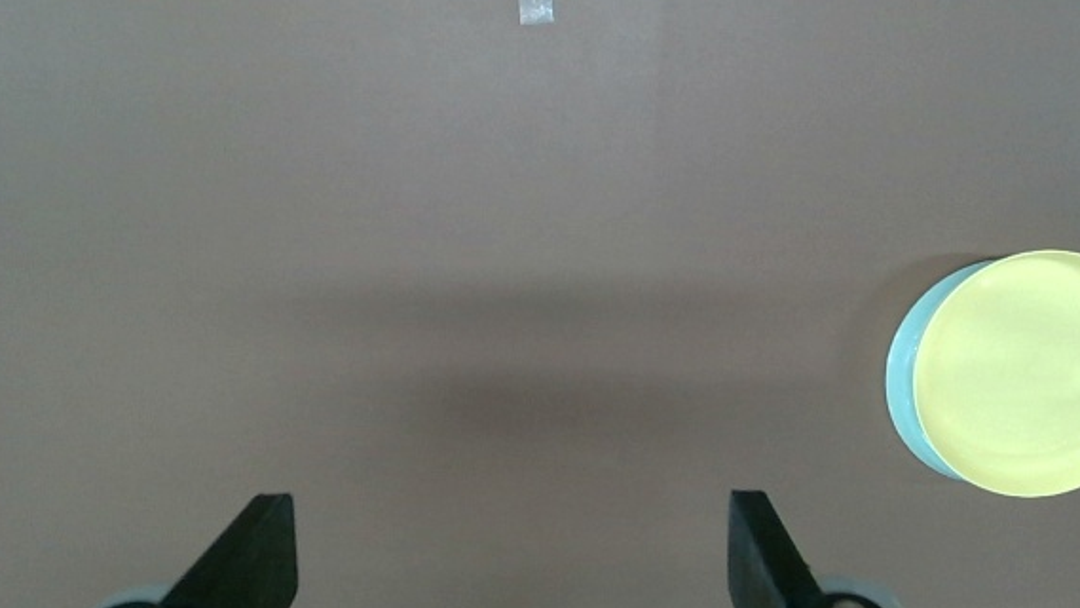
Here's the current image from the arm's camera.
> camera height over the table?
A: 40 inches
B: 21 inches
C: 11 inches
B: 21 inches
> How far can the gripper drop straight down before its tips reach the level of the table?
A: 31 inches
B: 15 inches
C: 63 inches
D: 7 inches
B: 15 inches
